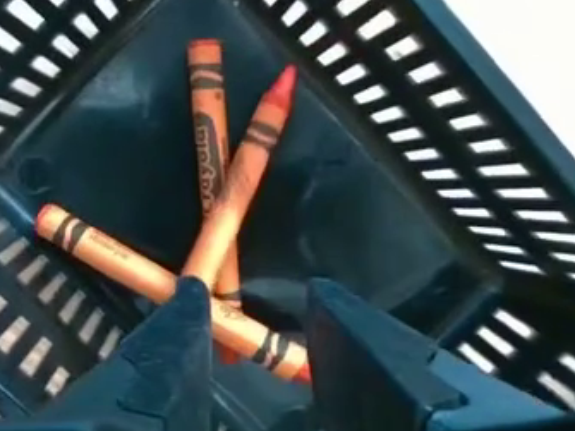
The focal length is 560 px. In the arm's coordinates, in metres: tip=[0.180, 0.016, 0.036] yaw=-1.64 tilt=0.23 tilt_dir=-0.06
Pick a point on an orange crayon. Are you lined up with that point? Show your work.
Orange crayon: pixel (205, 50)
Where the gripper would land: (251, 250)
Gap right in the image: about -0.014 m
Gap up in the image: about 0.053 m
Image right, in the arm's axes = (cos(yaw), sin(yaw)) = (cos(-1.64), sin(-1.64)) = (-0.069, -0.998)
Image up, in the arm's axes = (-sin(yaw), cos(yaw)) = (0.998, -0.069)
Move = gap right * image right + gap up * image up = -0.014 * (-0.069, -0.998) + 0.053 * (0.998, -0.069) = (0.054, 0.010) m
New position = tip + move = (0.180, 0.016) + (0.054, 0.010) = (0.234, 0.026) m
Length of the move = sqrt(0.054^2 + 0.010^2) = 0.055 m
Lined up (within 0.02 m)? 0.055 >= 0.02, so no
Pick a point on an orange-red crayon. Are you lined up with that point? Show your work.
Orange-red crayon: pixel (258, 344)
Where the gripper would land: (251, 250)
Gap right in the image: about 0.000 m
Gap up in the image: about -0.020 m
Image right, in the arm's axes = (cos(yaw), sin(yaw)) = (cos(-1.64), sin(-1.64)) = (-0.069, -0.998)
Image up, in the arm's axes = (-sin(yaw), cos(yaw)) = (0.998, -0.069)
Move = gap right * image right + gap up * image up = 0.000 * (-0.069, -0.998) + (-0.020) * (0.998, -0.069) = (-0.020, 0.001) m
New position = tip + move = (0.180, 0.016) + (-0.020, 0.001) = (0.160, 0.017) m
Length of the move = sqrt((-0.020)^2 + 0.001^2) = 0.02002 m
Lined up (within 0.02 m)? 0.02002 >= 0.02, so no
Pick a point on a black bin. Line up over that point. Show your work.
Black bin: pixel (429, 203)
Where the gripper would land: (251, 250)
Gap right in the image: about 0.049 m
Gap up in the image: about 0.013 m
Image right, in the arm's axes = (cos(yaw), sin(yaw)) = (cos(-1.64), sin(-1.64)) = (-0.069, -0.998)
Image up, in the arm's axes = (-sin(yaw), cos(yaw)) = (0.998, -0.069)
Move = gap right * image right + gap up * image up = 0.049 * (-0.069, -0.998) + 0.013 * (0.998, -0.069) = (0.010, -0.050) m
New position = tip + move = (0.180, 0.016) + (0.010, -0.050) = (0.190, -0.034) m
Length of the move = sqrt(0.010^2 + (-0.050)^2) = 0.051 m
Lined up to begin with (within 0.02 m)? 0.051 >= 0.02, so no
